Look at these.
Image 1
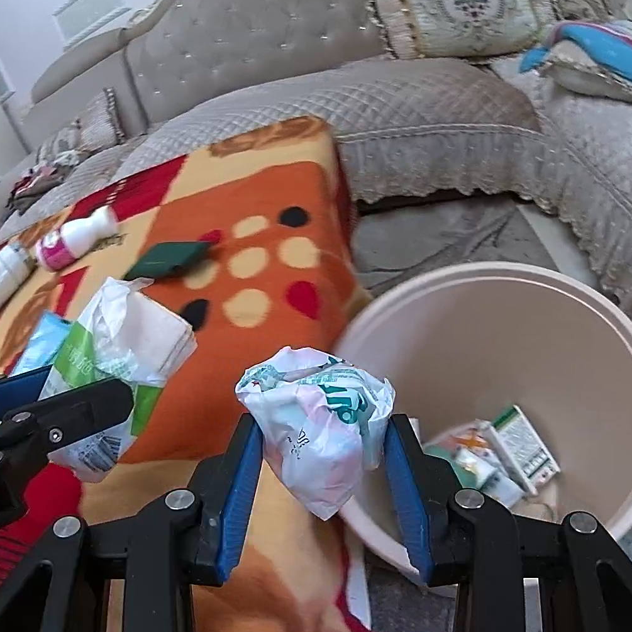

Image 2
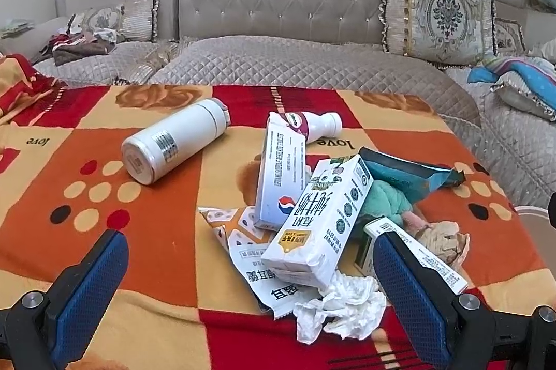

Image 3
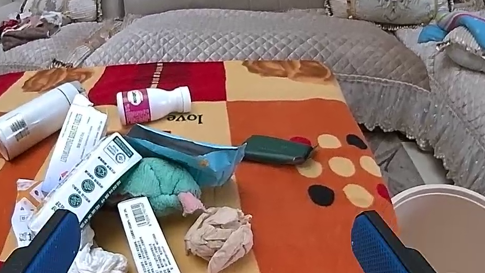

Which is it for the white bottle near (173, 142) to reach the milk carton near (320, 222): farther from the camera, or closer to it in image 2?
closer

